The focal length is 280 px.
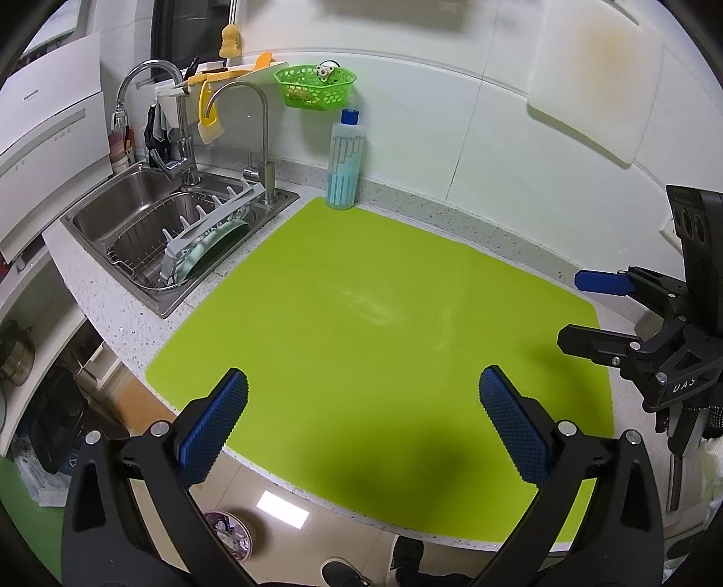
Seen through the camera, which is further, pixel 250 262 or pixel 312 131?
pixel 312 131

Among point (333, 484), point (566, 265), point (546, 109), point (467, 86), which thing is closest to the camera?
point (333, 484)

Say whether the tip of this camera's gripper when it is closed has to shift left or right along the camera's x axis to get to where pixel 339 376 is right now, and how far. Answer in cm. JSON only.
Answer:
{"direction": "left", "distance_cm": 2.6}

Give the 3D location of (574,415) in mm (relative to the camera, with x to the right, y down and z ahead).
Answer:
(327, 189, 302)

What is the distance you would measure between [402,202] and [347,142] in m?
0.175

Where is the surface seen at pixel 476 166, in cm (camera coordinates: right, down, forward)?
(22.0, -24.0, 45.8)

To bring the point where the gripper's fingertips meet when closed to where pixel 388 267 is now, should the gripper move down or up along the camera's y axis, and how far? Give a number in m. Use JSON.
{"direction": "up", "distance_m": 0.076}

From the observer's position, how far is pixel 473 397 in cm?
32.1

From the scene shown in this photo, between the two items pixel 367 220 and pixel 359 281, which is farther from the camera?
pixel 367 220

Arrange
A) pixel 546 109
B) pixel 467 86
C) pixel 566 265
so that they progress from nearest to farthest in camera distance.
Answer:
1. pixel 546 109
2. pixel 467 86
3. pixel 566 265

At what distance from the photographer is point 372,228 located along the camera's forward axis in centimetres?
53.9

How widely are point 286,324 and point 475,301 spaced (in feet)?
0.989

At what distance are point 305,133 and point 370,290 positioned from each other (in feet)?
1.320

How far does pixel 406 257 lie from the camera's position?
48.9cm

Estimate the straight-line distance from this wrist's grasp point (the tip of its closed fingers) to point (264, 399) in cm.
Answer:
21.1

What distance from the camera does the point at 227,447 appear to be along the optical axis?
241 mm

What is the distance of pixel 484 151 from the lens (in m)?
0.432

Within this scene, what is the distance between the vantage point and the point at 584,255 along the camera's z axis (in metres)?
0.457

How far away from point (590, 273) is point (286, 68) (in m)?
0.588

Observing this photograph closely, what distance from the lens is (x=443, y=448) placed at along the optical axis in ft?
0.894

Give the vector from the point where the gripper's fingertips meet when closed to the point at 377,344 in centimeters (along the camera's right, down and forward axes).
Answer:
(2.1, 3.4, 23.0)

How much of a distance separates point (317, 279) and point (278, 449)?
0.845 feet

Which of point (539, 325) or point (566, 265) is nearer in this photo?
point (539, 325)

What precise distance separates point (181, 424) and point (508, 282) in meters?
0.542

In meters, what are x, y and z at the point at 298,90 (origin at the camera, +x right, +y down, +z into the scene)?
(-0.112, -0.354, 0.384)

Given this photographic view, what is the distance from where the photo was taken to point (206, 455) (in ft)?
0.221

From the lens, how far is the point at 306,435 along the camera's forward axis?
0.267m
